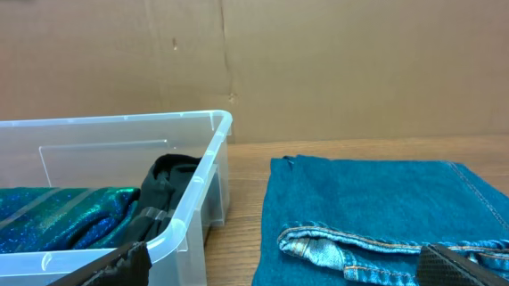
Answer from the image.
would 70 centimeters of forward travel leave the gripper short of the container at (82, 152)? no
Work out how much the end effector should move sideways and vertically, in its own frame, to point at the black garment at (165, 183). left by 12.5 centimeters, down by 8.6 centimeters
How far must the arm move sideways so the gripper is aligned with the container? left by 29.8 centimeters
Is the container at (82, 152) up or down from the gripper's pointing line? down
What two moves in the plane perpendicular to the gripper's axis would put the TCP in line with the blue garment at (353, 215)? right by 7.8 centimeters, down by 12.9 centimeters
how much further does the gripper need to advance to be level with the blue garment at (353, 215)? 19.6 centimeters
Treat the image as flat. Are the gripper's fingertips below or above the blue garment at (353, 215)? below
